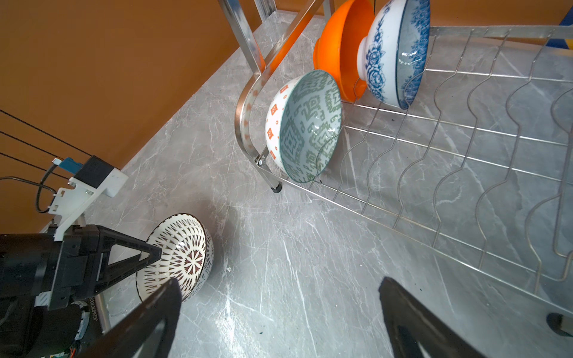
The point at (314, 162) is 4.6 centimetres above the table.
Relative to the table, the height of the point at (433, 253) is 0.0 centimetres.
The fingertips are 18.1 centimetres off the table.
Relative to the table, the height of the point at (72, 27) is 21.0 centimetres.
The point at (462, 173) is 0.0 centimetres above the table.
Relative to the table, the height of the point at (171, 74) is 4.2 centimetres.
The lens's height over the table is 28.2 centimetres.
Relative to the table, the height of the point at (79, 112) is 11.3 centimetres.
